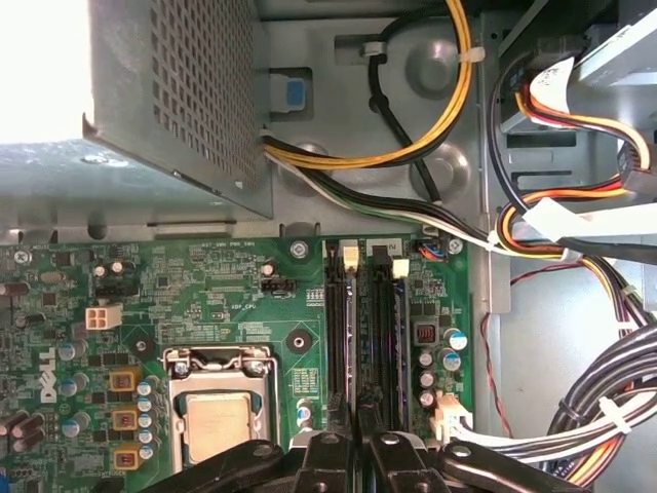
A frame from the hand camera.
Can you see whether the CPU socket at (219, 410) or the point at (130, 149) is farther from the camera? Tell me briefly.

The farther one is the CPU socket at (219, 410).

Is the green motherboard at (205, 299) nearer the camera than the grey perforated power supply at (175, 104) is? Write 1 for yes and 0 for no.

0

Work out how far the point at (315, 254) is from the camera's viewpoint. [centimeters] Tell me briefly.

It's roughly 19 centimeters from the lens.

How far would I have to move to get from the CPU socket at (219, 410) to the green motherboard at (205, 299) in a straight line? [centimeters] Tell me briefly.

About 5 centimeters apart.

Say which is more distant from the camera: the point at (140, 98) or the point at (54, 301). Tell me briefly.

It's the point at (54, 301).

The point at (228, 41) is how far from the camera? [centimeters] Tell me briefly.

It's about 12 centimeters away.

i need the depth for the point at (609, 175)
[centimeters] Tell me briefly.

19 centimeters.

